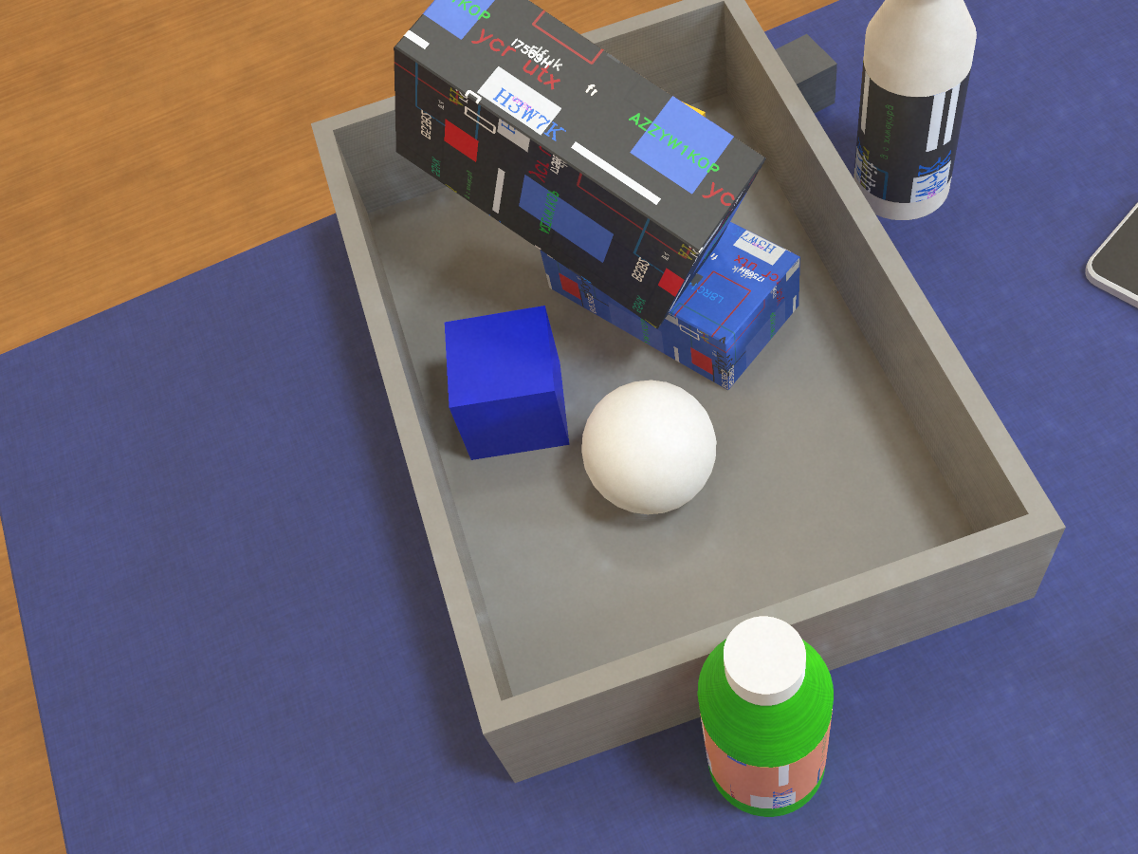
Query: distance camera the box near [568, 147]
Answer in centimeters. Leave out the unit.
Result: 55.6
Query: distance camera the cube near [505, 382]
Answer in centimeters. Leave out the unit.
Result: 62.5
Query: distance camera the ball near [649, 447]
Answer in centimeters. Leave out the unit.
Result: 58.5
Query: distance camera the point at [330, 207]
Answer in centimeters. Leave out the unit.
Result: 168.7
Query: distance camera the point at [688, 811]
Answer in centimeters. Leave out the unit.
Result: 55.9
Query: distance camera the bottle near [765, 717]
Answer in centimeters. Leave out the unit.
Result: 46.5
